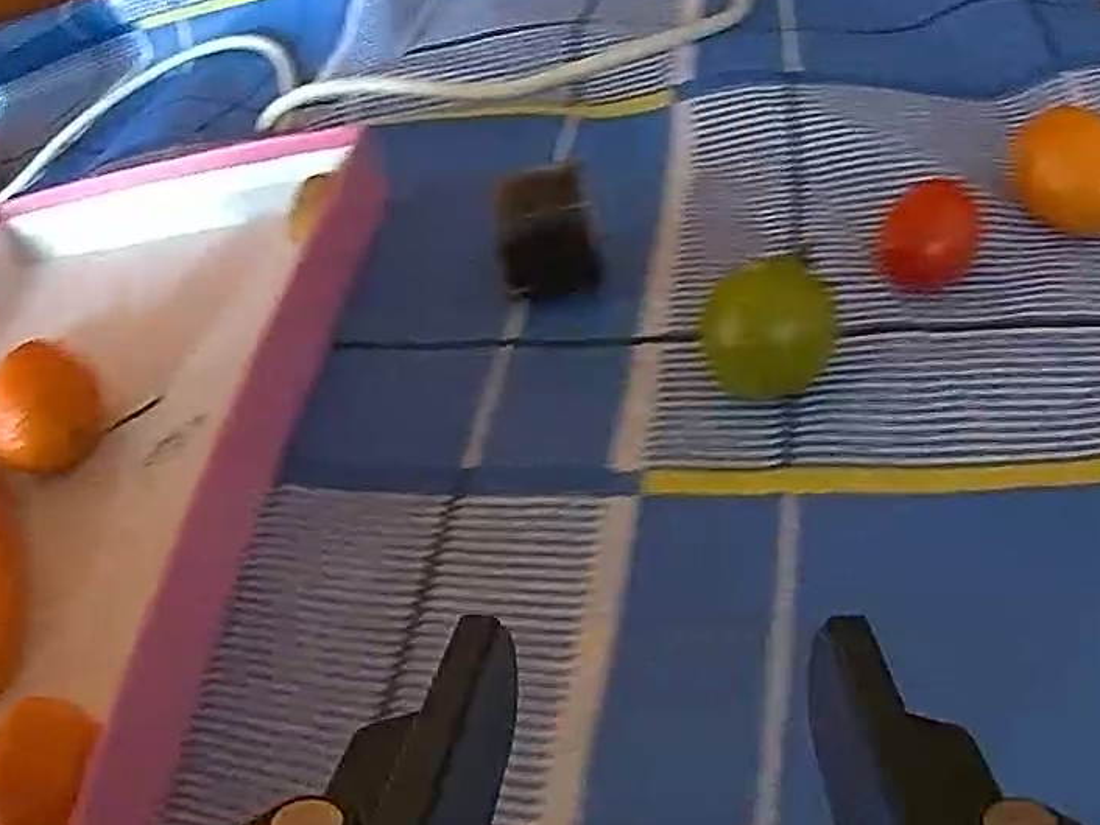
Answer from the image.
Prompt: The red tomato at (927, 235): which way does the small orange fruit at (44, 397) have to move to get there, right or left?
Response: right

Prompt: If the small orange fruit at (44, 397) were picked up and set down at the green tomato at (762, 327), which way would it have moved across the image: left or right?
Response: right

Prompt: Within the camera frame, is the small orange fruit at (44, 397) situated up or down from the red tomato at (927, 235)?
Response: down

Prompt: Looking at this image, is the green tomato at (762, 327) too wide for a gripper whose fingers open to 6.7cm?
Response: no

